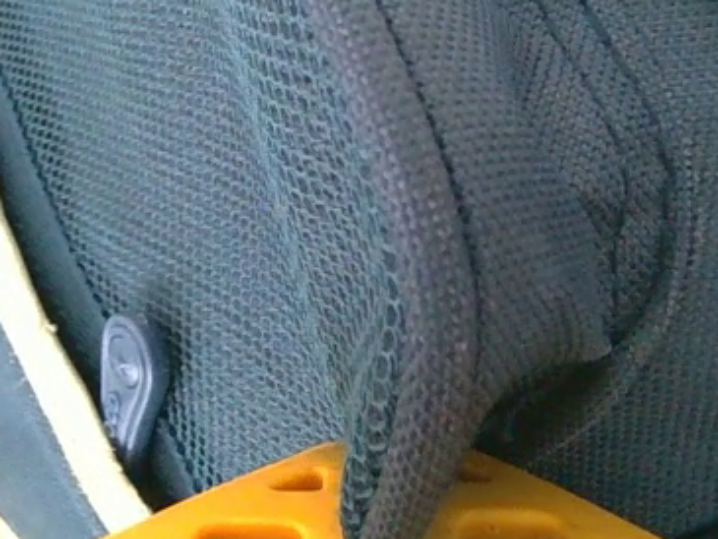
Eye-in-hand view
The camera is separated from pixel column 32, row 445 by 0.133 m.
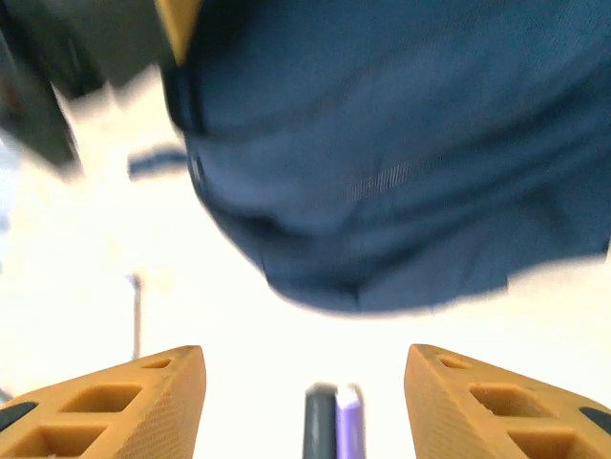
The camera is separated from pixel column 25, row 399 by 0.066 m.
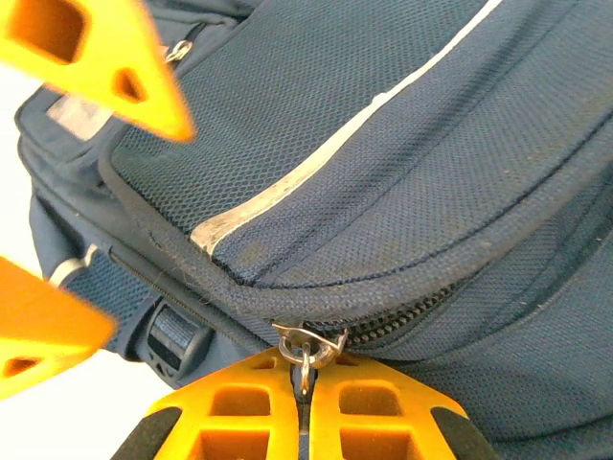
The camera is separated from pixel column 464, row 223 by 0.078 m.
